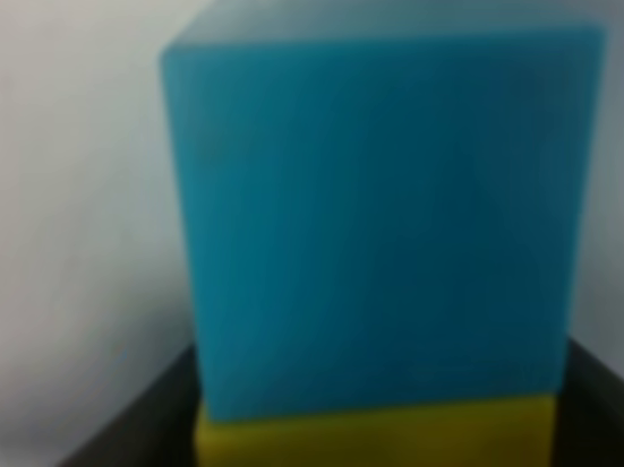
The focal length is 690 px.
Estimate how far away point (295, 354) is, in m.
0.089
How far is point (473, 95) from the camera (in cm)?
7.6
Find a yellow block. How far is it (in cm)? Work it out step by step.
Position in the image: (374, 434)
Opposite edges: (194, 430), (553, 430)
Size in pixels = 553 − 194 = 359 px
True size ≈ 5.0 cm
Depth = focal length × true size ÷ size in pixels = 690 × 5.0 ÷ 359 = 9.6 cm
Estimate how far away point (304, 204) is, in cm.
8.0
